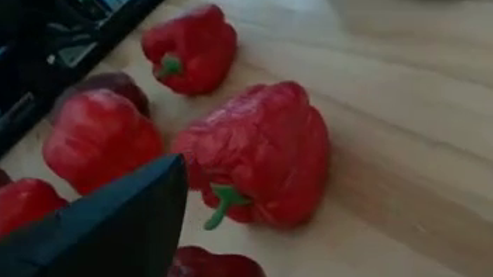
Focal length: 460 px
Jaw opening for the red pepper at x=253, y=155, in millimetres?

73mm

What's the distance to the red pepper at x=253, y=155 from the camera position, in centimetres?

20.4cm

